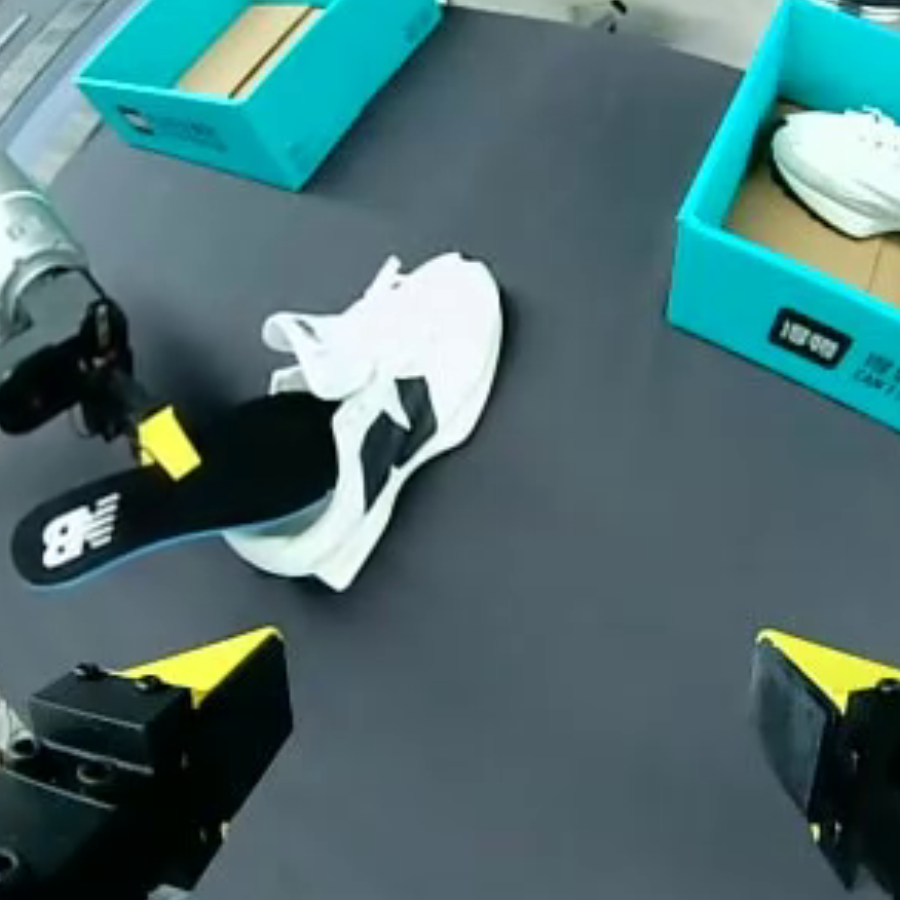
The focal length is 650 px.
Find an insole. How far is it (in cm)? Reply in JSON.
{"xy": [266, 466], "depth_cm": 39.1}
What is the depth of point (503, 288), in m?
0.553
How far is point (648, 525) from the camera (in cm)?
46.9
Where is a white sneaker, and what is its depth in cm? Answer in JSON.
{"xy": [402, 359], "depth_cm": 45.9}
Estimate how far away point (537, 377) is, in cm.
52.0
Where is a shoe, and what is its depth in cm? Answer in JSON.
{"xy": [867, 174], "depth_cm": 45.8}
